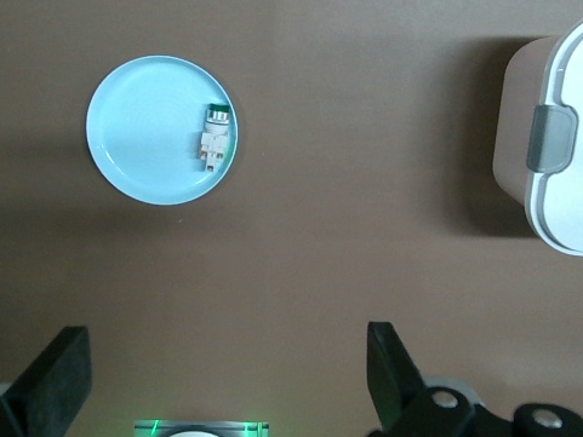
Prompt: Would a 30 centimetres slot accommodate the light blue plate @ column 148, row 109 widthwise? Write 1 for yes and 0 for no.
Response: 1

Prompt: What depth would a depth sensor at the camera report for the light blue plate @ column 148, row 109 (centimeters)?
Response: 58.1 centimetres

